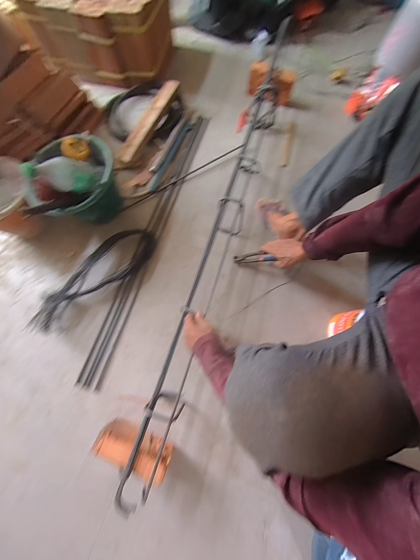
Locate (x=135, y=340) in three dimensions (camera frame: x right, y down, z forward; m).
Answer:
(-0.240, 0.194, 0.656)

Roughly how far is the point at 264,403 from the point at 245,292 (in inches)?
20.75

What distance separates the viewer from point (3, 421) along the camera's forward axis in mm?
605

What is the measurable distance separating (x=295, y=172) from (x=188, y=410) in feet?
3.138

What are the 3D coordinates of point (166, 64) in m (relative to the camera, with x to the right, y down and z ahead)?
(-0.194, -0.971, 0.924)

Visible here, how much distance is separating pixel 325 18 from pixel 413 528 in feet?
6.242

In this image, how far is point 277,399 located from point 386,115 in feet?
1.655

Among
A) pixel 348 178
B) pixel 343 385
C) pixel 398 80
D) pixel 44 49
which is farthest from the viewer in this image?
pixel 44 49

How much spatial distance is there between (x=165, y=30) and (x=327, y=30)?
86.0 cm

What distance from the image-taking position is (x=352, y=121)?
2.910ft

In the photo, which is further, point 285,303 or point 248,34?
point 248,34

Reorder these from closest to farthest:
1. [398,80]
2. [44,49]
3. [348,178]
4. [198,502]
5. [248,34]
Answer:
[348,178], [198,502], [398,80], [44,49], [248,34]

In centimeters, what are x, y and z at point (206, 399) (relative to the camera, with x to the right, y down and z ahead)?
(-1.1, 36.1, 61.9)

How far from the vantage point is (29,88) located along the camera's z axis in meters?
0.720

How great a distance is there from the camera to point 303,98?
0.936m

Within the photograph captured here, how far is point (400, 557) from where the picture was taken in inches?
6.24

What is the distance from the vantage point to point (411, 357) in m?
0.229

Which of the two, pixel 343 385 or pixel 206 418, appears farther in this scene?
pixel 206 418

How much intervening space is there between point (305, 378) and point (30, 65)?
1219mm

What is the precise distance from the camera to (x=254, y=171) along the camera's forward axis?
81.4 cm

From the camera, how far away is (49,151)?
0.595 m

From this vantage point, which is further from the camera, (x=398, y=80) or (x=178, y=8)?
(x=178, y=8)

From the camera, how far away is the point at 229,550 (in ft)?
1.691
